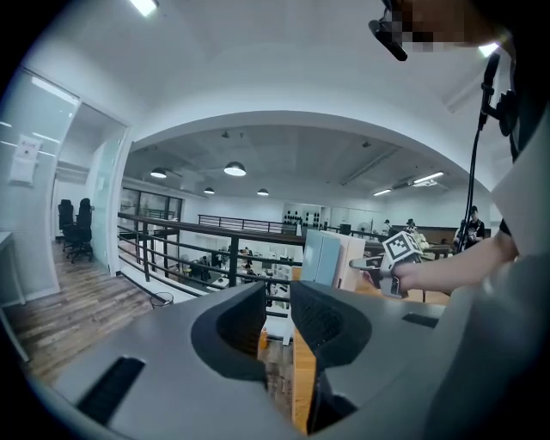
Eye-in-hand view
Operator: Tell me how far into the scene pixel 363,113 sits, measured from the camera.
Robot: 3.0ft
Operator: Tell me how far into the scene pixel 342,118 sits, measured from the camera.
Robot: 3.2ft
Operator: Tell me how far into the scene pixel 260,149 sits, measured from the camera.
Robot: 13.0ft
